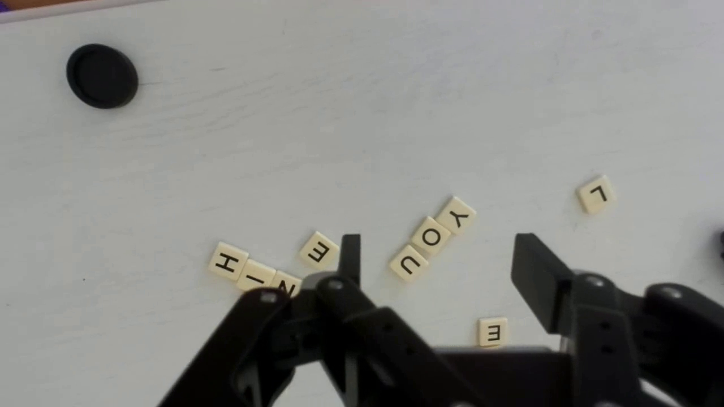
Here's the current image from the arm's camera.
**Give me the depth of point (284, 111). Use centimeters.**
22.9

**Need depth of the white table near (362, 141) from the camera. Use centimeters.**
23.6

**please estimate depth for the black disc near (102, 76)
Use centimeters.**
21.2

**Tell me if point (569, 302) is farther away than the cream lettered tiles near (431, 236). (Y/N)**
N.

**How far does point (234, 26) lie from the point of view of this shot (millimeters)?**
217

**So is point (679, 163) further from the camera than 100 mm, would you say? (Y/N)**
Y.

